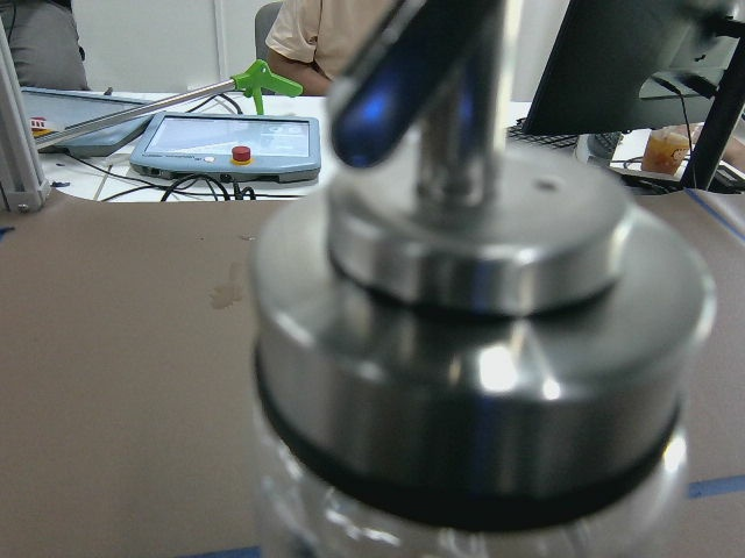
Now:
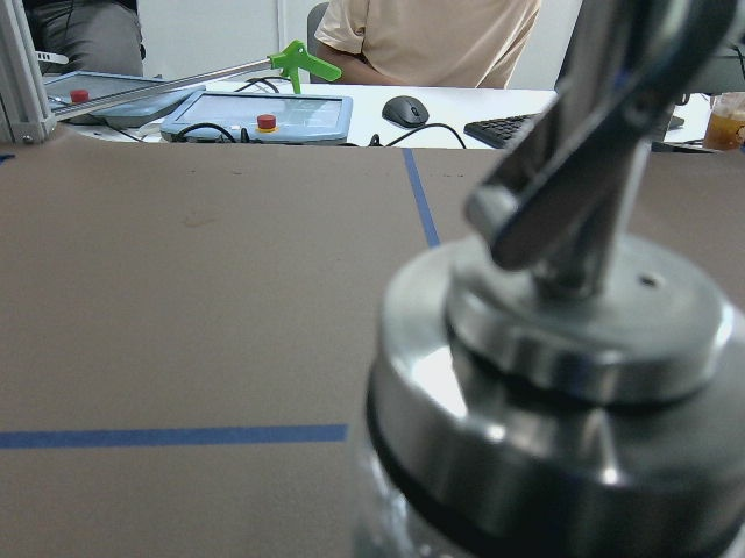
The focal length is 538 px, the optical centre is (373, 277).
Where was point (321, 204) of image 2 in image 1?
hidden
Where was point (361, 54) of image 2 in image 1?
[314, 62]
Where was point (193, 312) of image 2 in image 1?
[251, 410]
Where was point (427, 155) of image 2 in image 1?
hidden
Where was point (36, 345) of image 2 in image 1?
[115, 462]
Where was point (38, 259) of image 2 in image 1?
[82, 359]
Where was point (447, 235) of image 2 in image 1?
hidden
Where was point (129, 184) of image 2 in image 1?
[143, 257]
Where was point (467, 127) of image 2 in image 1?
hidden
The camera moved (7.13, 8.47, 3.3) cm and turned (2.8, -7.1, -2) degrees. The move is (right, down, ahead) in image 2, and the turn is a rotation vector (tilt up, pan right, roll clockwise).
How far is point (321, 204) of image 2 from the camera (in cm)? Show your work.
Match in image 1: hidden, so can't triangulate
Estimated depth ≈ 47.3 cm
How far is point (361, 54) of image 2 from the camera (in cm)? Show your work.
Match in image 1: (314, 62)
Lens distortion: small
With the camera's turn undone = (314, 62) rotated by (-2.8, 7.1, 2) degrees = (388, 92)
Disparity in y = 92 − 54 = 38 px
Pixels from centre = 92 − 277 = -185 px
Depth = (focal length × move down − pixels from centre × move ahead) ÷ disparity = (538 × 8.47 − (-185) × 3.3) ÷ 38 = (4556.86 − (-610.5)) ÷ 38 = 5167.36 ÷ 38 = 136.0 cm
